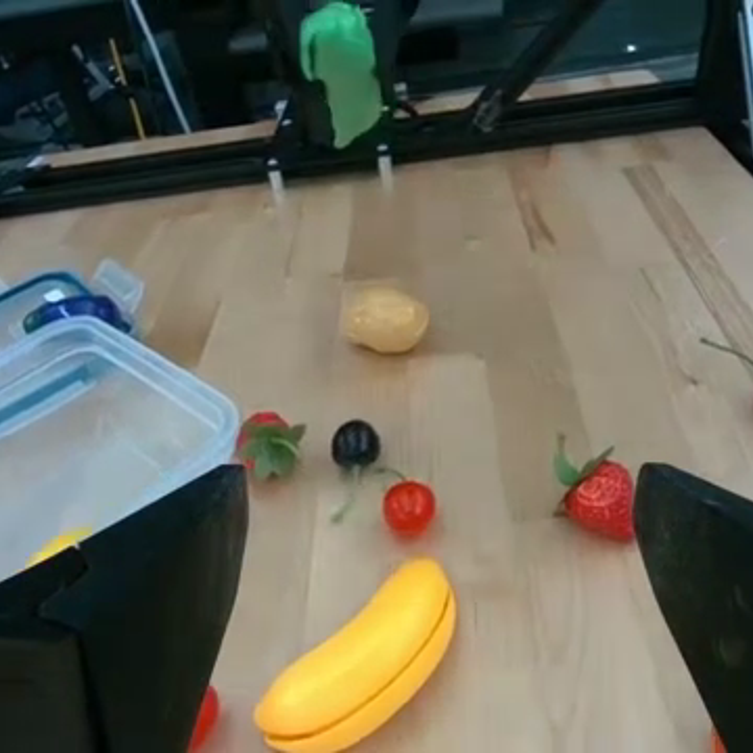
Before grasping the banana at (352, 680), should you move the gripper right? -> No.
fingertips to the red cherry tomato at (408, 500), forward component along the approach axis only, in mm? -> 179 millimetres.
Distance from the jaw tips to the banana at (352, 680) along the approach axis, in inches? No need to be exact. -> 4 inches.
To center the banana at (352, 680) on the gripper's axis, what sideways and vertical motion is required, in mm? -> Left by 15 millimetres, then down by 126 millimetres.
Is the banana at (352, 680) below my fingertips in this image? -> Yes.
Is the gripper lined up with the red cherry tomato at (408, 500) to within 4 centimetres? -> No.
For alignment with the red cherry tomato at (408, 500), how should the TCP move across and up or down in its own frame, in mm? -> Right by 9 millimetres, then down by 102 millimetres.
